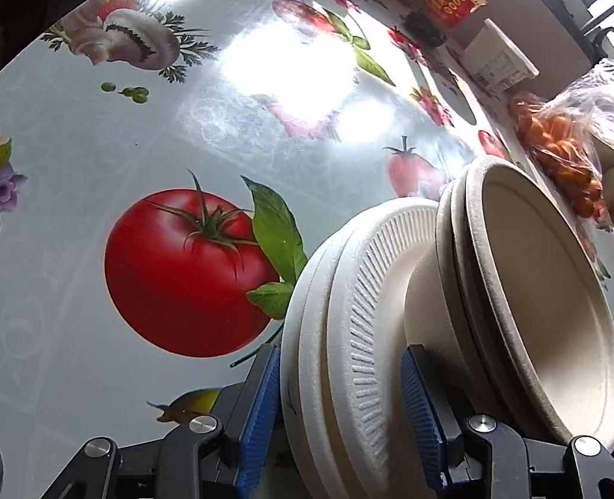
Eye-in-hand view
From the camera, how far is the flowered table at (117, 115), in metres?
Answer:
0.140 metres
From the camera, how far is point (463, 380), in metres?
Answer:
0.090 metres
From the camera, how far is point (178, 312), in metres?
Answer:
0.120 metres
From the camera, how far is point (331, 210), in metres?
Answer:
0.179 metres
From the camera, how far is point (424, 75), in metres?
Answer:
0.347 metres
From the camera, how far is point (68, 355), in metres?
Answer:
0.094 metres
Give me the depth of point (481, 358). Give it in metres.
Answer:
0.085 metres
